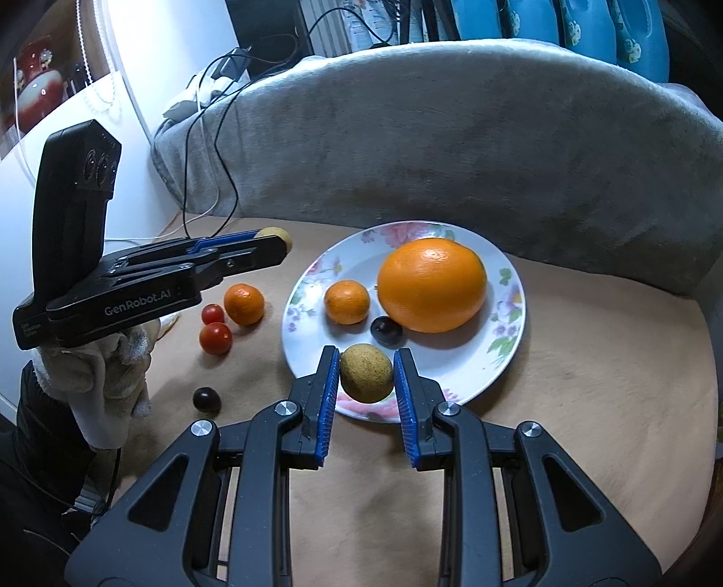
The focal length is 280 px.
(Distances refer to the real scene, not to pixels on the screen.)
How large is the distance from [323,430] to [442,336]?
0.14m

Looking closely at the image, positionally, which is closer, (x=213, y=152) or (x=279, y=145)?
(x=279, y=145)

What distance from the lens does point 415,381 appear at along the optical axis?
0.10 metres

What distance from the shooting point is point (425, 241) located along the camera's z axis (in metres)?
0.18

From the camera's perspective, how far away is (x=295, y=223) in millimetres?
361

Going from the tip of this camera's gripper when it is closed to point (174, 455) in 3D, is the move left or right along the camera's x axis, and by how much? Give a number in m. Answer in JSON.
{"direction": "left", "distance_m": 0.051}

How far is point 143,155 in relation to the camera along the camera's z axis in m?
0.38

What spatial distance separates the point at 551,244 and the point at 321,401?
0.776 feet

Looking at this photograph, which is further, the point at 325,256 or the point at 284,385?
the point at 325,256

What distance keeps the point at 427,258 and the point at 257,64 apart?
455mm

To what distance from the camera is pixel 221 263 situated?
0.424 ft

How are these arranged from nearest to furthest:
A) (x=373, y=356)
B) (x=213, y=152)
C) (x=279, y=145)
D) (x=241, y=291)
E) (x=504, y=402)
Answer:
(x=373, y=356)
(x=504, y=402)
(x=241, y=291)
(x=279, y=145)
(x=213, y=152)

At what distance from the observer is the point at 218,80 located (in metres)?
0.31

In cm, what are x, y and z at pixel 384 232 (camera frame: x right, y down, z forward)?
(2.0, -4.9, 25.8)

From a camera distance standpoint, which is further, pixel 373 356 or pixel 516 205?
pixel 516 205

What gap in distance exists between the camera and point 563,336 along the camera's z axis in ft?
0.56

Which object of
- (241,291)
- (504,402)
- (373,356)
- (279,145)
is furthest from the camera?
(279,145)

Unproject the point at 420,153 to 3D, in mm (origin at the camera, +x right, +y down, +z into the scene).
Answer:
(48, -111, 214)

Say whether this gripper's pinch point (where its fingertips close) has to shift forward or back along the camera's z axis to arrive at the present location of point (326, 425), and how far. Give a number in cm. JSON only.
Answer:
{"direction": "back", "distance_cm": 5.0}

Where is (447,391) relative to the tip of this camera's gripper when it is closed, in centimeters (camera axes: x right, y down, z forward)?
(4.8, 2.5, 1.9)

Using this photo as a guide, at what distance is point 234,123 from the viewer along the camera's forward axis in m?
0.27

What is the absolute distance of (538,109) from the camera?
0.14 meters

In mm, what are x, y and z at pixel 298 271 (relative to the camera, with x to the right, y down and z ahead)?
(-69, -14, 290)

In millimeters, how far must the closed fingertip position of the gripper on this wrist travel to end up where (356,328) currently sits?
92

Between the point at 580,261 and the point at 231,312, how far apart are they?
332 millimetres

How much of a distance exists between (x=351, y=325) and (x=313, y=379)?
0.13 meters

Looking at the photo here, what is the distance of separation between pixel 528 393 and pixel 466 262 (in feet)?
0.32
